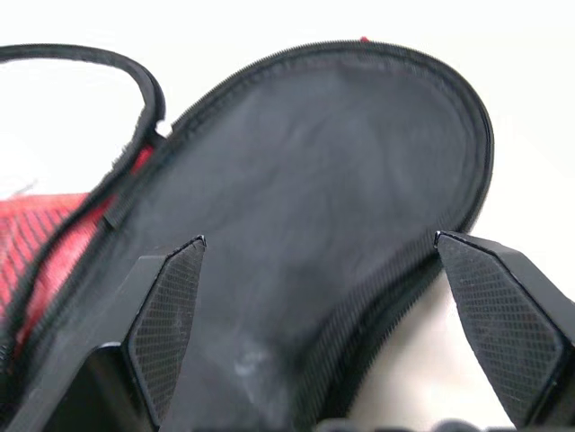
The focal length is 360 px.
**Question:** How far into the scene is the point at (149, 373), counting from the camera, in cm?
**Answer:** 6.5 centimeters

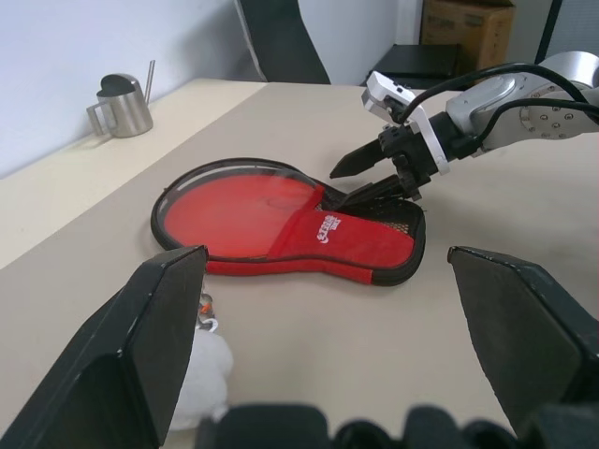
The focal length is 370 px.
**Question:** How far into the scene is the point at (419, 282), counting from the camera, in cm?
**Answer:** 30.5 centimeters

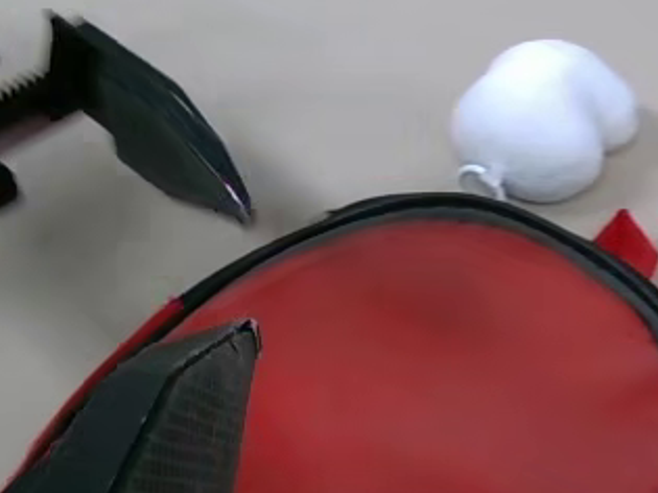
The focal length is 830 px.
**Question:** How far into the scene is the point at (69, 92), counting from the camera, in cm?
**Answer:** 24.0 centimeters

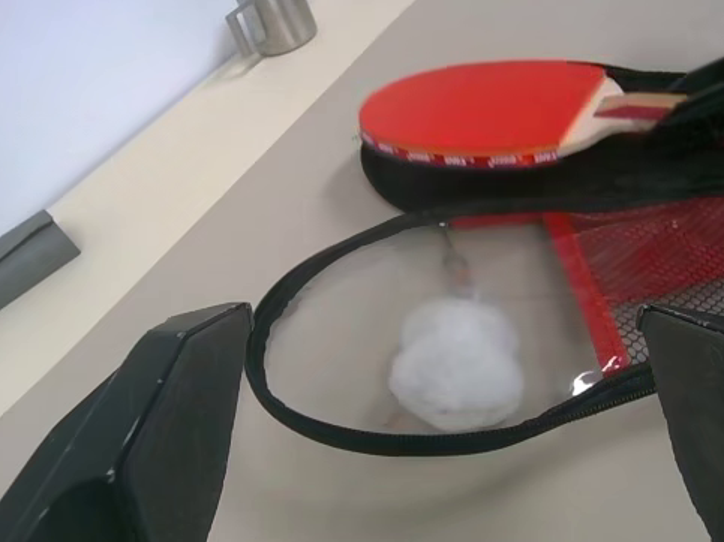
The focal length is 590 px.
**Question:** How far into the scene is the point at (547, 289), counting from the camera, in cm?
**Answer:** 28.5 centimeters

